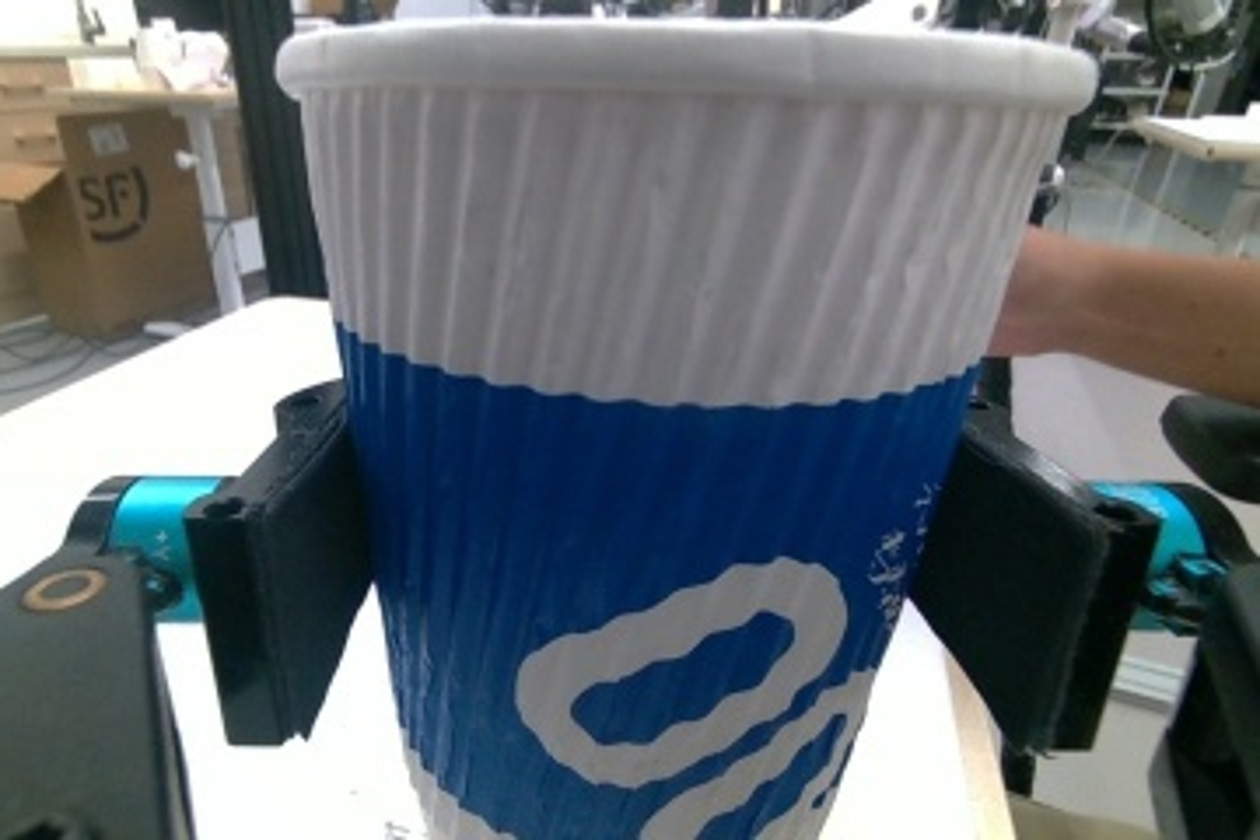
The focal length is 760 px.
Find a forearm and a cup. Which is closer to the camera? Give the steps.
Forearm: pixel (1167, 316), depth ≈ 31.7 cm
Cup: pixel (659, 439), depth ≈ 6.3 cm
Depths: 6.3 < 31.7
Answer: cup
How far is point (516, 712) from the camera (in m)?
0.078
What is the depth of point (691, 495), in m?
0.065
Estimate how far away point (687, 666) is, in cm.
7.2
